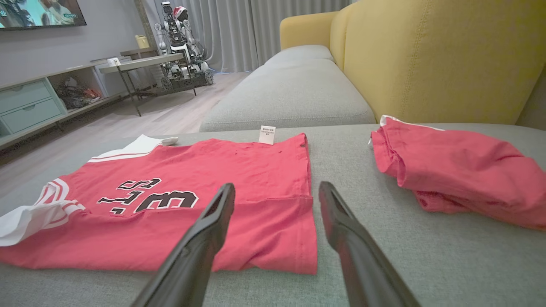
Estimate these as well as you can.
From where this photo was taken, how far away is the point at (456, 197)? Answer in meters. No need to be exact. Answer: 0.20 m
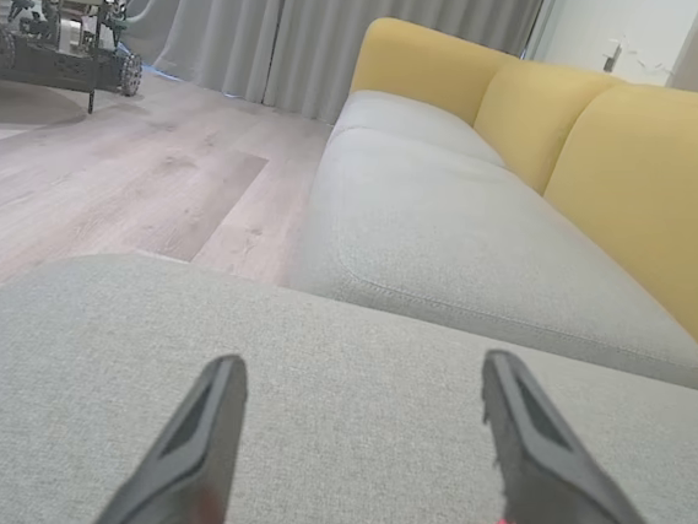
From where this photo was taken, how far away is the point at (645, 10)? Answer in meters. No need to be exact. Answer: 2.12 m
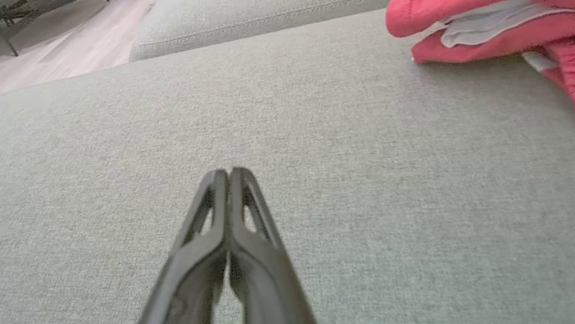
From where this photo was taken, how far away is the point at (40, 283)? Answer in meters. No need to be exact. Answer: 0.24 m
